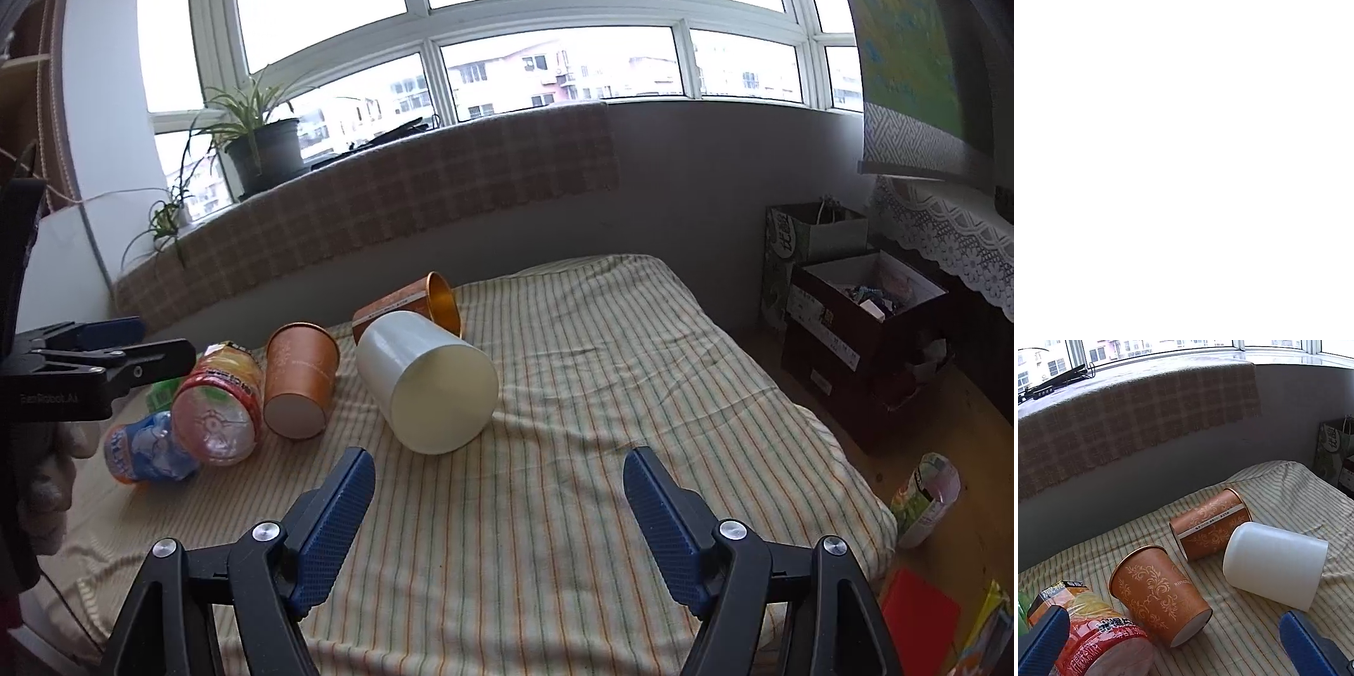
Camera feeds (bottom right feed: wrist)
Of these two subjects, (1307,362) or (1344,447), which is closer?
(1307,362)

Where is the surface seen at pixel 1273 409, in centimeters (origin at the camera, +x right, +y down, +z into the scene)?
(21.1, -24.3, 56.7)

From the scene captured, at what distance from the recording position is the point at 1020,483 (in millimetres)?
354

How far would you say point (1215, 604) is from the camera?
25.4 cm

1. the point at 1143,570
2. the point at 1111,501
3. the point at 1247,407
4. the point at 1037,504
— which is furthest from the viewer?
the point at 1247,407

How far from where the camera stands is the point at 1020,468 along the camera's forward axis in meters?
0.345

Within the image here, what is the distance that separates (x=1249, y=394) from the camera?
505mm

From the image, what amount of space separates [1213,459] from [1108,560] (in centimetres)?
32.2

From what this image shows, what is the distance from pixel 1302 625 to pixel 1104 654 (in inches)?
4.99

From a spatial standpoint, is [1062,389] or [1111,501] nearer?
[1111,501]

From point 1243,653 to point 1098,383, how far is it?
48.4cm

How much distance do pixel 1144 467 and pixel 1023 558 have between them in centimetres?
28.6

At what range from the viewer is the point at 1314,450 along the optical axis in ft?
2.431

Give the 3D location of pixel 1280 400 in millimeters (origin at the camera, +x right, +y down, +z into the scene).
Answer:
(234, -270, 567)

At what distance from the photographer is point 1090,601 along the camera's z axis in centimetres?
19.1

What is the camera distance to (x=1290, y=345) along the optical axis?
1.421 m

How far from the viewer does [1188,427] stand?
475mm

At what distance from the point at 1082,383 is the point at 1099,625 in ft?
1.865

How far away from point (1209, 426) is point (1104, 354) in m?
0.826

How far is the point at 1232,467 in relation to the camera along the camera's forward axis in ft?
1.903

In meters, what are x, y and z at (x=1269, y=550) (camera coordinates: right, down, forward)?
(0.076, 0.037, 0.223)

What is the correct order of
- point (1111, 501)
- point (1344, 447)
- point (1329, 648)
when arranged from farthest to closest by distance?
point (1344, 447)
point (1111, 501)
point (1329, 648)

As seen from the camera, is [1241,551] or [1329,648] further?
[1241,551]
